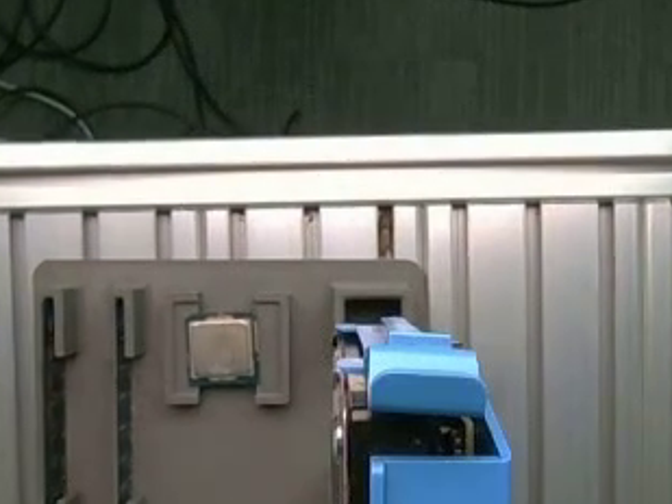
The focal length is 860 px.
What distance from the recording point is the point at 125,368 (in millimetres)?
446

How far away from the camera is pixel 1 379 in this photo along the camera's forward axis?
0.47m

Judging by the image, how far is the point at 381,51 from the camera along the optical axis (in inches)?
51.96

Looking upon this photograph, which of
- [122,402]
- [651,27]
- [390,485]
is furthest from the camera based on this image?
[651,27]

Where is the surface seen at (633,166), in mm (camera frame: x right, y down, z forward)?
(163, -47, 469)

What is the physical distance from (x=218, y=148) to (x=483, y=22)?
0.94 metres

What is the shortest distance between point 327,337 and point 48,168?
0.18m

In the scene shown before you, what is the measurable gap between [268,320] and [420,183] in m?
0.11

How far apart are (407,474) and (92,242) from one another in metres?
0.39

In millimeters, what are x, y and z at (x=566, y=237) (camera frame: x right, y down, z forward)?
(125, -7, 467)

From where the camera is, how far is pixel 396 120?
51.82 inches

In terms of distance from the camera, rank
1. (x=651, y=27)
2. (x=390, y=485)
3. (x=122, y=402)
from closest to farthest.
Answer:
1. (x=390, y=485)
2. (x=122, y=402)
3. (x=651, y=27)

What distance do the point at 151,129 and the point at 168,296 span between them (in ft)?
3.01

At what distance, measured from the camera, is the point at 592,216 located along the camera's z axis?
466 mm

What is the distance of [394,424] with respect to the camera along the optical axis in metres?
0.12

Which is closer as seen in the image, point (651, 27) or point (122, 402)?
point (122, 402)

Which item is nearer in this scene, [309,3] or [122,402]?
[122,402]

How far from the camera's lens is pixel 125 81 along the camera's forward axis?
4.351 feet

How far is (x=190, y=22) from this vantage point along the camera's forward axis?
1.33 meters

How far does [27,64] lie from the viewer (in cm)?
133.2

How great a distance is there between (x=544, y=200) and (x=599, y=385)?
4.15 inches

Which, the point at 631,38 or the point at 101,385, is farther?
the point at 631,38

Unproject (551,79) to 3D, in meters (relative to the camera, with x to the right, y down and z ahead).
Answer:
(0.328, -0.262, 1.316)
